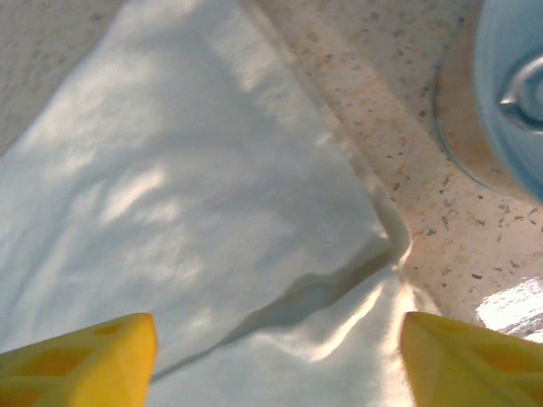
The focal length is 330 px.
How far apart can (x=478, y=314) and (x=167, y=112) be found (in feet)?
0.516

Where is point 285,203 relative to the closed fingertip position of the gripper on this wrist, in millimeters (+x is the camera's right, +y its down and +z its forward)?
(4, -36, 51)

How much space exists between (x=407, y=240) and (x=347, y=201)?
2.8cm

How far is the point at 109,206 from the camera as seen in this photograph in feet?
0.581

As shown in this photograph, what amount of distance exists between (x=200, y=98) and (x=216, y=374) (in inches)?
5.44

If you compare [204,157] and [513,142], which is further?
[204,157]

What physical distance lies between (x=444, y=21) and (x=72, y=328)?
0.247 m

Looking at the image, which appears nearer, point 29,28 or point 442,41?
point 442,41

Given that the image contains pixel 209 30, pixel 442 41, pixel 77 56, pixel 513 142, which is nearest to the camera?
pixel 513 142

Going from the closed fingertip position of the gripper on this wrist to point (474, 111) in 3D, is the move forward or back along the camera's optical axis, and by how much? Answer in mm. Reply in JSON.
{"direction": "back", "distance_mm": 26}

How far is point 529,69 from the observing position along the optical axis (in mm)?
61

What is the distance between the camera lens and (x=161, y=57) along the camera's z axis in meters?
0.152

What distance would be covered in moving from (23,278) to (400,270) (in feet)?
0.743

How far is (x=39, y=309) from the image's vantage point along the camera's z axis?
0.211m

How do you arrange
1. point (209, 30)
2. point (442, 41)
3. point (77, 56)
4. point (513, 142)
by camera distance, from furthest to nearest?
point (77, 56), point (209, 30), point (442, 41), point (513, 142)

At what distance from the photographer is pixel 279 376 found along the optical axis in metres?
0.160

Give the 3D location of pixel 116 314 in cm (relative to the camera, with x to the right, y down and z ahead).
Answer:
(-8.9, 6.1, 18.9)

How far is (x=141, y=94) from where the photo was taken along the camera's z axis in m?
0.159

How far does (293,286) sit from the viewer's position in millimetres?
150

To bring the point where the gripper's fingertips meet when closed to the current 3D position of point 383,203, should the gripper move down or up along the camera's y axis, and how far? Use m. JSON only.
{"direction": "up", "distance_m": 0.036}

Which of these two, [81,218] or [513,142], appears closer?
[513,142]

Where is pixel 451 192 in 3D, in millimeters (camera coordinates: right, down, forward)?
(66, -6, 122)

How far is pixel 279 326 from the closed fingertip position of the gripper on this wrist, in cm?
6.6

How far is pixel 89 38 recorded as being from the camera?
0.163m

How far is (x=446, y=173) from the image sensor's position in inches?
4.80

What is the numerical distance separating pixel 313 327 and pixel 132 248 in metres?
0.102

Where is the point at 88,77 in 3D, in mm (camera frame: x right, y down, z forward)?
(-94, -66, 167)
